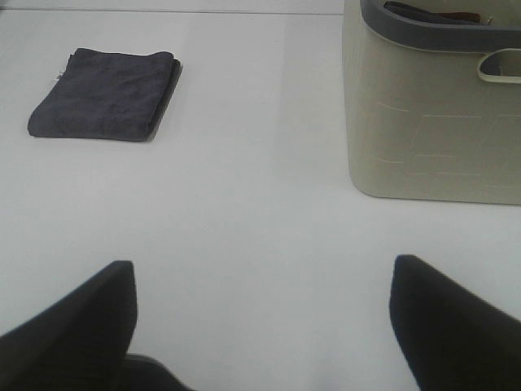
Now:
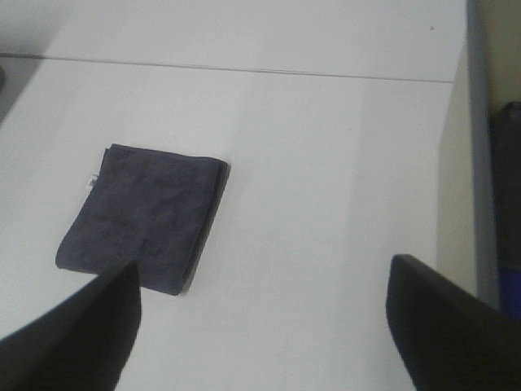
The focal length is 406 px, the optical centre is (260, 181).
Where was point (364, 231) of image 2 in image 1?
[293, 96]
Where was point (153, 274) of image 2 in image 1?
[122, 125]
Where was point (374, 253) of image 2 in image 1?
[303, 107]
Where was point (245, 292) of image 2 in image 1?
[202, 137]
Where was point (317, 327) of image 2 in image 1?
[263, 150]
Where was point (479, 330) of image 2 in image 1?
on the gripper
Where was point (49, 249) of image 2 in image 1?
[19, 124]
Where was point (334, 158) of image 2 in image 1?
[267, 58]
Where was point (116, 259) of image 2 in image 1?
[86, 118]
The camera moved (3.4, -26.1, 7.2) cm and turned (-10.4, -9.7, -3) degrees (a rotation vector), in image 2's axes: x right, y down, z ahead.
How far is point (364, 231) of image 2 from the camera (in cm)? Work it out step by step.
Match in image 1: (293, 96)
Lens distortion: small
With the camera's turn undone = (293, 96) rotated by (10.4, 9.7, 3) degrees = (375, 15)
Disparity in y = 15 - 231 = -216 px
Pixels from centre = 15 - 181 = -166 px
Depth = (focal length * move down - pixels from centre * move ahead) / disparity = (406 * (-26.1) - (-166) * 7.2) / (-216) = (-10596.6 - (-1195.2)) / (-216) = -9401.4 / (-216) = 43.5 cm
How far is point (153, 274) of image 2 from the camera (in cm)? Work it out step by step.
Match in image 1: (122, 125)
Lens distortion: small
With the camera's turn undone = (122, 125) rotated by (10.4, 9.7, 3) degrees = (196, 46)
Disparity in y = 46 - 274 = -228 px
Pixels from centre = 46 - 181 = -135 px
Depth = (focal length * move down - pixels from centre * move ahead) / disparity = (406 * (-26.1) - (-135) * 7.2) / (-228) = (-10596.6 - (-972)) / (-228) = -9624.6 / (-228) = 42.2 cm
